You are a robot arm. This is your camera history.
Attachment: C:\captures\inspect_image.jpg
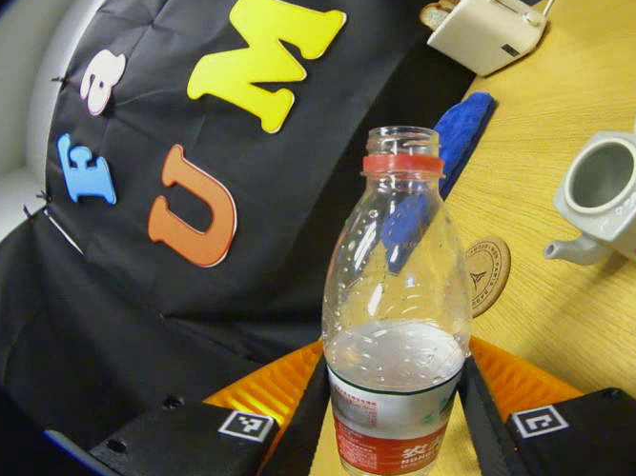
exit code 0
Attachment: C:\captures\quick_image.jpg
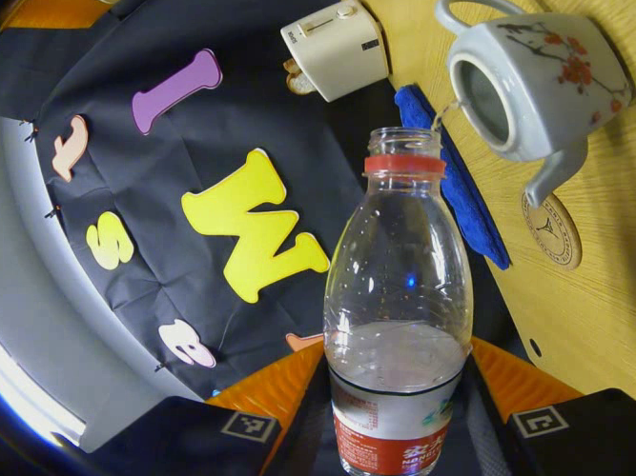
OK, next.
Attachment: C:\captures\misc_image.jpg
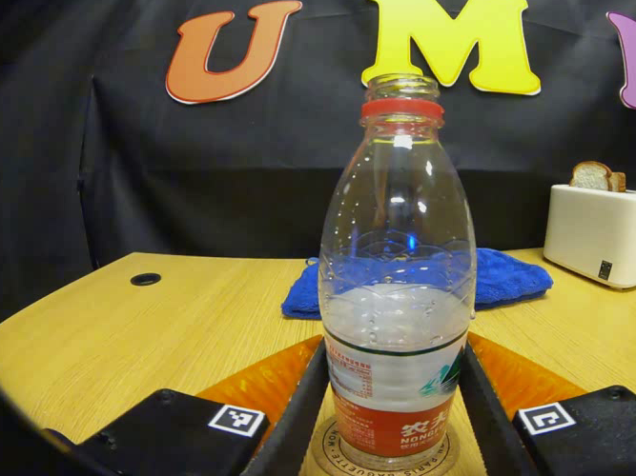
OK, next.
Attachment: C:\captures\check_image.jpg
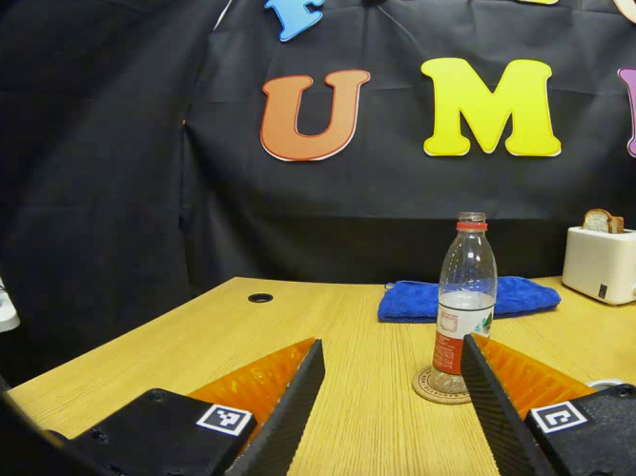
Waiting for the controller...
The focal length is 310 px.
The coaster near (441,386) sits 26.1 centimeters from the camera.
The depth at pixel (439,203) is 60.0 centimeters.
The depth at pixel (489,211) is 56.4 centimeters.
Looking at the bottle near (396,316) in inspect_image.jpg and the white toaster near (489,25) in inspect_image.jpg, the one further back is the white toaster.
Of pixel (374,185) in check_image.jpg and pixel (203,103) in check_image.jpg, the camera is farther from pixel (203,103) in check_image.jpg.
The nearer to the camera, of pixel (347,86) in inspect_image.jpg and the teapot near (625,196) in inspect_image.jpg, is the teapot near (625,196) in inspect_image.jpg.
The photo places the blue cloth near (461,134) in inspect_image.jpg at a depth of 41.6 centimeters.
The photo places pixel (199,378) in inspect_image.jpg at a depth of 71.7 centimeters.
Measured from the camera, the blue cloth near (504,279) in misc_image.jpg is 30.6 centimeters away.
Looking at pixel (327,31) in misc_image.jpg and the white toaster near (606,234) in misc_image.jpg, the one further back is pixel (327,31) in misc_image.jpg.
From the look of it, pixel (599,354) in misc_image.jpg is 16.4 centimeters from the camera.
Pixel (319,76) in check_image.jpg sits 69.9 centimeters from the camera.
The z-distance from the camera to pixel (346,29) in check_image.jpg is 67.6 centimeters.
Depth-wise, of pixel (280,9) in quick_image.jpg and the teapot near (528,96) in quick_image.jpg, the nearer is the teapot near (528,96) in quick_image.jpg.
